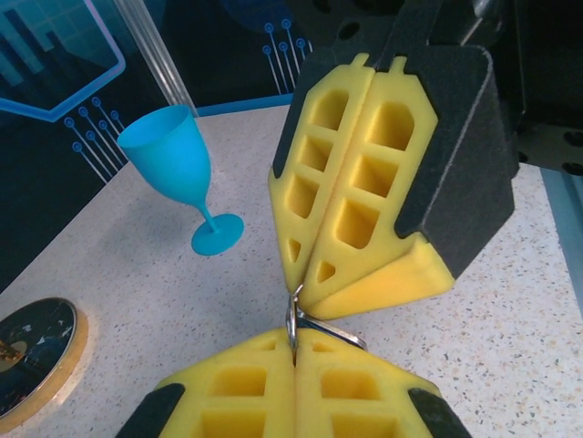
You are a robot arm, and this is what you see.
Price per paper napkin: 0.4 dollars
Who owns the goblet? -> I can't tell from the photo who owns it.
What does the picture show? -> Yellow and black robot grippers hold a small shiny metal item above a speckled light countertop, with a blue goblet and a dark round object nearby.
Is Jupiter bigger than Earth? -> Yes, Jupiter is much bigger than Earth.
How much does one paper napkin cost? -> One paper napkin costs 0.4 dollars.
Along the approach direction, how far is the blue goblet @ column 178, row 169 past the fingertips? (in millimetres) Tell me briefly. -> Approximately 277 millimeters.
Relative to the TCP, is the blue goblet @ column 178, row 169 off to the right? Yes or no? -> No
